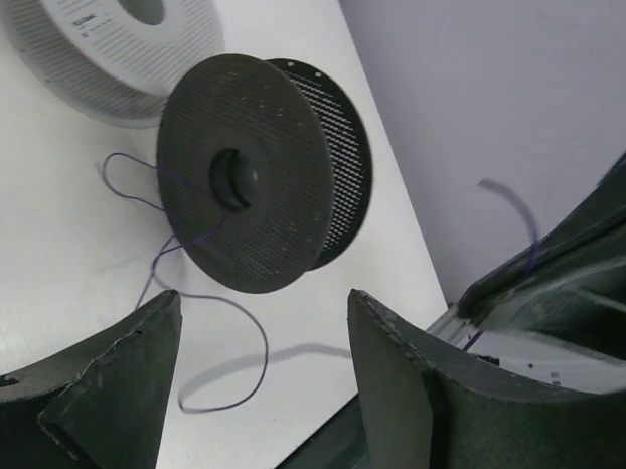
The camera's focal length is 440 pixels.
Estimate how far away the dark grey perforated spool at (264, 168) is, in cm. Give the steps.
Physical span ≈ 18.3 cm
Edge pixels: (264, 61), (264, 292)
Apparent span = 292 − 61 = 231 px
Distance from the camera = focal length × physical span ÷ apparent span = 440 × 18.3 ÷ 231 = 34.9 cm
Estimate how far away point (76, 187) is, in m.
0.377
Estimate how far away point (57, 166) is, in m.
0.369
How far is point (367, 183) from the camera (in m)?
0.355
